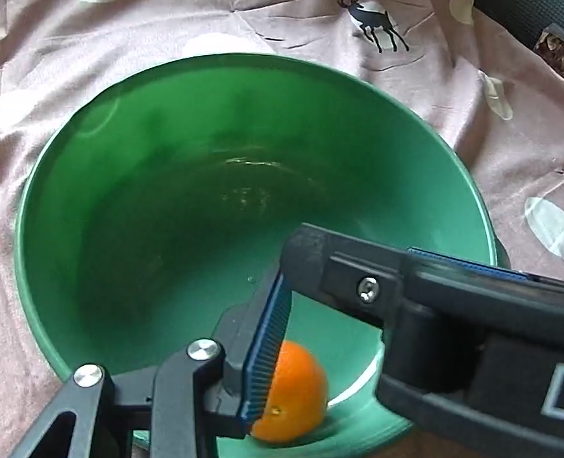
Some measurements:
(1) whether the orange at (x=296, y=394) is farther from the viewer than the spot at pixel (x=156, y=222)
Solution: No.
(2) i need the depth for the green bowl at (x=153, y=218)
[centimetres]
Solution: Approximately 22.1 cm.
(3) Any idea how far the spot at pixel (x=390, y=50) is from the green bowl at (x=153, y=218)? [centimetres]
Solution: Approximately 32.2 cm.
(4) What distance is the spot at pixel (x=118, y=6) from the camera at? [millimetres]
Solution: Approximately 341 mm.
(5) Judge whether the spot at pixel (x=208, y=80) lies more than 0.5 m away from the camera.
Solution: No.
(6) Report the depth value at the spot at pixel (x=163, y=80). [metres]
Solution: Approximately 0.198 m.
